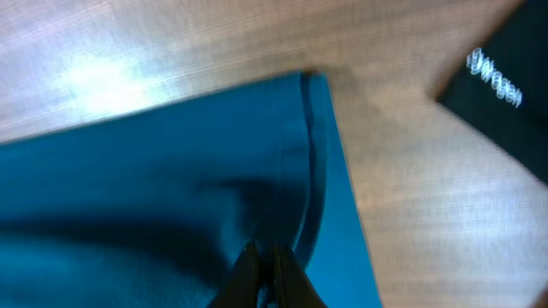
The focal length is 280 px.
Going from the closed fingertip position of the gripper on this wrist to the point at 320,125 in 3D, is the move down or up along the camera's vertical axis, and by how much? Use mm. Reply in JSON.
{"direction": "up", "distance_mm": 57}

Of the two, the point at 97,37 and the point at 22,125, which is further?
the point at 22,125

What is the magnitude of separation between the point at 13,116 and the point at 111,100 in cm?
11.2

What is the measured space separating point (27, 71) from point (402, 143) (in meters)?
0.329

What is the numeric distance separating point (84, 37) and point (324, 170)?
0.228 meters

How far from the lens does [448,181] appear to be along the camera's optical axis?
0.222 meters

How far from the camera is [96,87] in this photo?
0.793ft

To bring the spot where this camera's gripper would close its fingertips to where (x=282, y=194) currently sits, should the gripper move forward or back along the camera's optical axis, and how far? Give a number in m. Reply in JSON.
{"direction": "forward", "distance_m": 0.141}

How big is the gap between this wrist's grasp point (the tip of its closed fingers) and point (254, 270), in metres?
0.025

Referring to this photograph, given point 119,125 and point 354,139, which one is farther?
point 119,125

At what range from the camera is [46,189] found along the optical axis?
0.268 m

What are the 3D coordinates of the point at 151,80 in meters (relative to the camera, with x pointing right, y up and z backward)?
(-0.100, 0.060, -0.231)

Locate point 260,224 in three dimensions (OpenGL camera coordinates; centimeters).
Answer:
(-0.9, -6.3, -24.3)

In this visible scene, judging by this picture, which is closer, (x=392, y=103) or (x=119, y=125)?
(x=392, y=103)

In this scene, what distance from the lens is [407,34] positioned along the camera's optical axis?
0.626 ft

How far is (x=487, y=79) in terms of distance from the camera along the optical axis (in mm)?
187

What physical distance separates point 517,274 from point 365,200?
149 mm

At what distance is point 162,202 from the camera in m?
0.256

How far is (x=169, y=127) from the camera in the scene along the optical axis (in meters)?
0.240

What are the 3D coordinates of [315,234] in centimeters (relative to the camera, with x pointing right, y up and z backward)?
(3.9, -7.2, -24.4)

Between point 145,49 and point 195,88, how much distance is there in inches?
2.00

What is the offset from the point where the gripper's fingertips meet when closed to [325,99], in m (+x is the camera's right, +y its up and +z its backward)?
(0.042, 0.076, -0.118)

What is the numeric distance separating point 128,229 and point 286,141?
0.578 feet

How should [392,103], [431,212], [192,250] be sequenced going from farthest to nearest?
[192,250] > [431,212] > [392,103]

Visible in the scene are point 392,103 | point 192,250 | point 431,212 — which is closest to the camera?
point 392,103

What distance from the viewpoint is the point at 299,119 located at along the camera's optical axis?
0.220 metres

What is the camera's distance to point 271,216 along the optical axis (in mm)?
240
